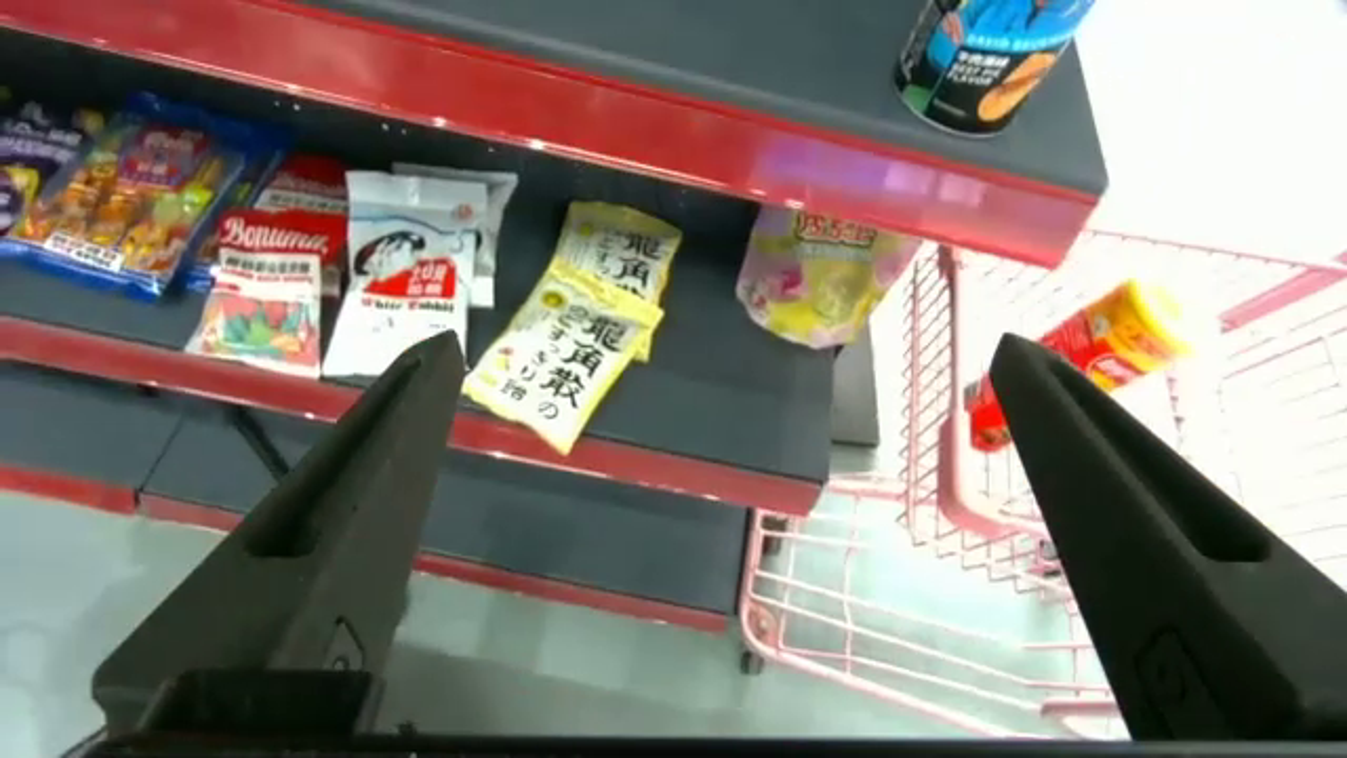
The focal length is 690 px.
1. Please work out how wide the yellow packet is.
Approximately 4.7 inches
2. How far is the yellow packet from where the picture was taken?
Approximately 27.7 inches
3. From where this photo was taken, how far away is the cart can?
Approximately 19.5 inches
